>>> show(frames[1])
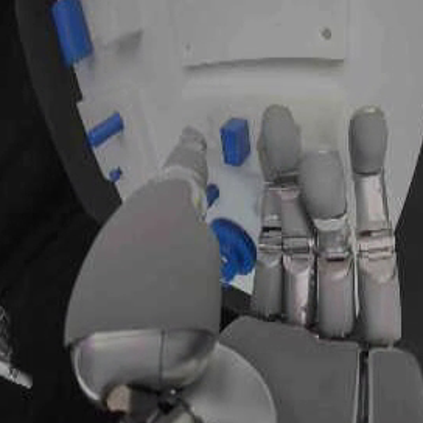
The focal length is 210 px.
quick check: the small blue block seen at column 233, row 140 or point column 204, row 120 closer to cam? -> That would be the small blue block seen at column 233, row 140.
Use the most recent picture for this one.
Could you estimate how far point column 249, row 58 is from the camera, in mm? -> It's roughly 111 millimetres from the lens.
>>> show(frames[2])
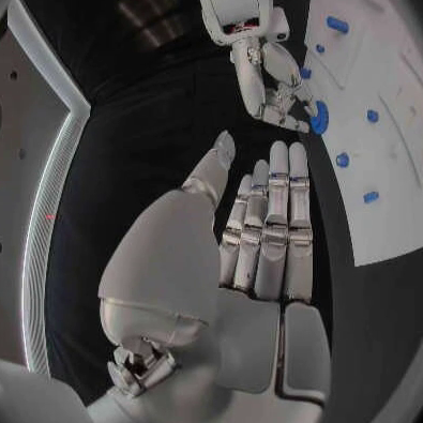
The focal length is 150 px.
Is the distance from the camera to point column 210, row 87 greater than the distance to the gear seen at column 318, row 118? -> Yep.
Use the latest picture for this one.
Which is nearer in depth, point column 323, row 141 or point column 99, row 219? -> Pretty sure it's point column 323, row 141.
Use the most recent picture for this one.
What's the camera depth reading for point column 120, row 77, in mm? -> It's about 1125 millimetres away.
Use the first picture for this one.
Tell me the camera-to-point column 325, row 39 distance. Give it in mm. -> Estimated at 83 millimetres.
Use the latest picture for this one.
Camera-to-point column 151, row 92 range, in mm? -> Roughly 1042 millimetres from the viewpoint.
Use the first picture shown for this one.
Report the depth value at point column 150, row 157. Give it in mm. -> 222 millimetres or so.
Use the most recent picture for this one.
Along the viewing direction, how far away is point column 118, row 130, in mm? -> It's roughly 964 millimetres from the lens.
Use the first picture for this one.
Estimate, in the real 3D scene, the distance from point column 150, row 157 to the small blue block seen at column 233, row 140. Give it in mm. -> Straight line: 126 millimetres.
